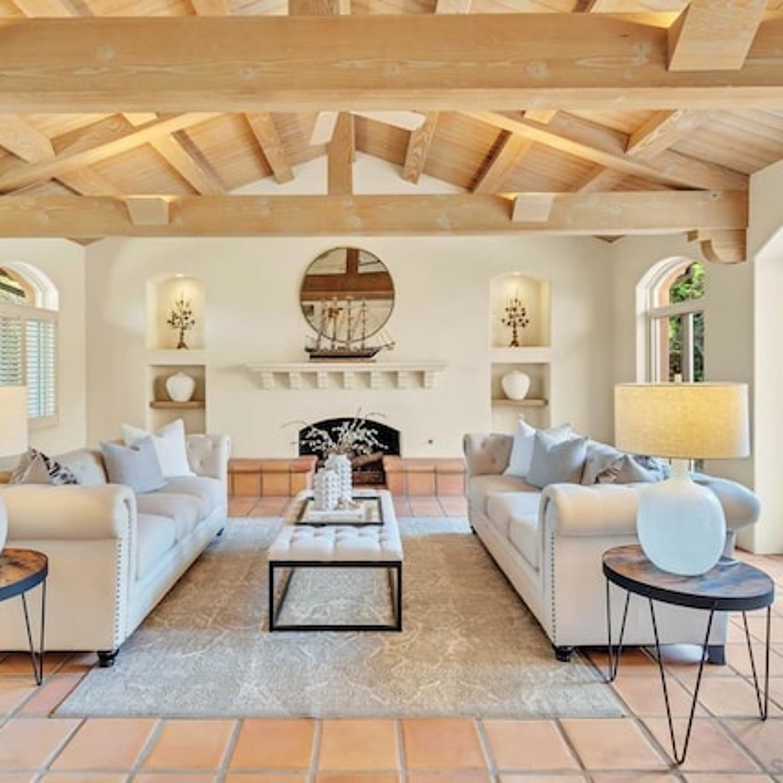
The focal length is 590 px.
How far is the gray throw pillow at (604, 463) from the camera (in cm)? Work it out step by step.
Endpoints: (598, 441), (589, 485)
True size ≈ 28.1 cm
Size in the image = √((598 − 589)² + (485 − 441)²) = 45 px
Distance = focal length × true size ÷ size in the image = 590 × 28.1 ÷ 45 = 368.4 cm
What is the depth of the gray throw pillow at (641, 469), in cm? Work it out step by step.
Endpoints: (617, 470), (666, 470)
True size ≈ 27.4 cm
Size in the image = 666 − 617 = 49 px
Distance = focal length × true size ÷ size in the image = 590 × 27.4 ÷ 49 = 329.9 cm
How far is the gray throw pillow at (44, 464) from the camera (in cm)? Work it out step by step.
Endpoints: (10, 478), (78, 481)
True size ≈ 36.4 cm
Size in the image = √((78 − 10)² + (481 − 478)²) = 68 px
Distance = focal length × true size ÷ size in the image = 590 × 36.4 ÷ 68 = 315.8 cm
